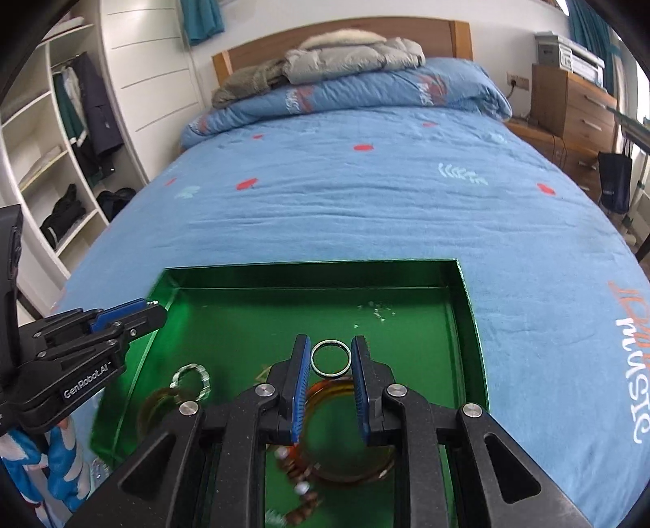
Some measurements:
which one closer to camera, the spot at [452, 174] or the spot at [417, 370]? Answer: the spot at [417, 370]
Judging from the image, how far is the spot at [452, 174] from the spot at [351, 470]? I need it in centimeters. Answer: It comes to 42.3 cm.
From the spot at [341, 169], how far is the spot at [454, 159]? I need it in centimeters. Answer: Roughly 22.7 cm in a straight line.
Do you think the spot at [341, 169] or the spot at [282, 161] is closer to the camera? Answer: The spot at [341, 169].
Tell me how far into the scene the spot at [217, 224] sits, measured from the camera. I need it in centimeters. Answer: The camera is 34.4 cm from the spot at [217, 224].
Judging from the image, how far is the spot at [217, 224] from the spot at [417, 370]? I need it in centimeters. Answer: Around 32.9 cm, point to point.
